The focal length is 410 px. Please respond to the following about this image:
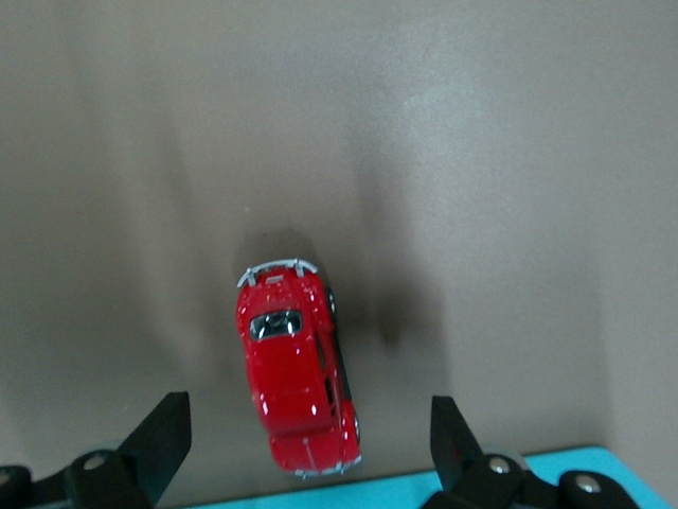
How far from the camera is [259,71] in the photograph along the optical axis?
0.189 metres

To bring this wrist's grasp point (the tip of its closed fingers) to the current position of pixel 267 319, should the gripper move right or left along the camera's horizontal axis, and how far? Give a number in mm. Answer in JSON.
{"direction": "left", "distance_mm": 21}

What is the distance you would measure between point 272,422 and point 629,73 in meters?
0.220

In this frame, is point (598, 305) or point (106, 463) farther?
point (598, 305)

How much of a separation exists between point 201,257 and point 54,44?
0.120 meters

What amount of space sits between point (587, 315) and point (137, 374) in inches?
9.39

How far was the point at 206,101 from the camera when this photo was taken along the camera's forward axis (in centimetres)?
19.3

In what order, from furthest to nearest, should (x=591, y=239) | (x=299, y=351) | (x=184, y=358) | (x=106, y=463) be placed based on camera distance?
(x=184, y=358) → (x=591, y=239) → (x=299, y=351) → (x=106, y=463)

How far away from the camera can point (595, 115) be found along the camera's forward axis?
0.184m

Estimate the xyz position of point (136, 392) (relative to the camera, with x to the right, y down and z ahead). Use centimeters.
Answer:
(-11.4, 7.6, 22.6)

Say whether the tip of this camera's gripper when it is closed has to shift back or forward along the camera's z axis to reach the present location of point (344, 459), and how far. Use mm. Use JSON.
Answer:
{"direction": "forward", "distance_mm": 30}

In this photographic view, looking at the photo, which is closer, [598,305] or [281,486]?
[598,305]

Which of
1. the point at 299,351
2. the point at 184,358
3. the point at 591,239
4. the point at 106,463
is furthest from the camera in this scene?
the point at 184,358

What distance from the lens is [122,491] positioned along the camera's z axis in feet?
0.303

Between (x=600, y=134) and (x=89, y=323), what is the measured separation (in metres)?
0.272

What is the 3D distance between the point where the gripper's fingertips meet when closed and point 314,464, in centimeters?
4.6

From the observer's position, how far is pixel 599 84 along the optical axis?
18.1 centimetres

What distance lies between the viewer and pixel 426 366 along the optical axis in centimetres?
21.3

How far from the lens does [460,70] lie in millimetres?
184

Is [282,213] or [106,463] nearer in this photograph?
[106,463]

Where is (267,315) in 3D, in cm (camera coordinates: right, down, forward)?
(-3.2, 2.5, 17.5)

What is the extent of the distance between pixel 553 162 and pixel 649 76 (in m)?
0.053

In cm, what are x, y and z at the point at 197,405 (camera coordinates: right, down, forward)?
(-8.0, 8.2, 22.5)

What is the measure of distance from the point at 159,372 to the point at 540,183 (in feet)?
0.717

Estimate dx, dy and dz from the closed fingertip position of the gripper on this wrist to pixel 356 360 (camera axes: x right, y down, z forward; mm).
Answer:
(19, -6, 51)

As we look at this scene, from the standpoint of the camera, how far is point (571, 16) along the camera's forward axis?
177 mm

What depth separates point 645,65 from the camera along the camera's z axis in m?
0.179
